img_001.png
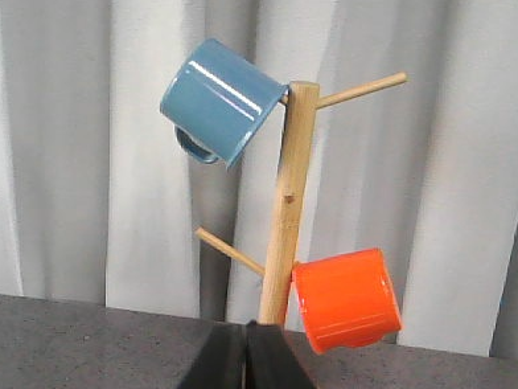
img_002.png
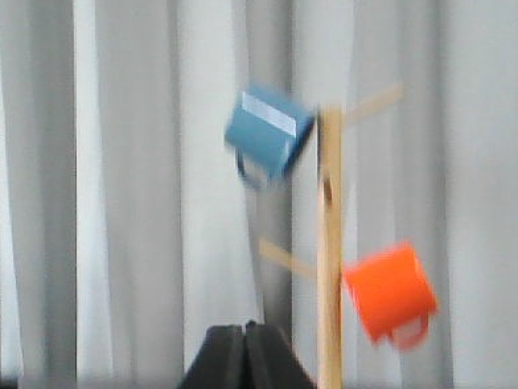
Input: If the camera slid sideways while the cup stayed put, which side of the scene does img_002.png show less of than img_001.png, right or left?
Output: Right.
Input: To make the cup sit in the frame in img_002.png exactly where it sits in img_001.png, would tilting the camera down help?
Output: Yes.
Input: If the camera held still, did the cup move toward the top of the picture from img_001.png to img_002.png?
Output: No.
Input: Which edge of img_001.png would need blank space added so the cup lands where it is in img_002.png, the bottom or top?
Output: Top.
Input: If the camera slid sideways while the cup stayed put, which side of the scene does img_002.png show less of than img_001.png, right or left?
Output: Right.
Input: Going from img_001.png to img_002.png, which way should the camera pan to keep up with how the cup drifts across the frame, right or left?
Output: Right.
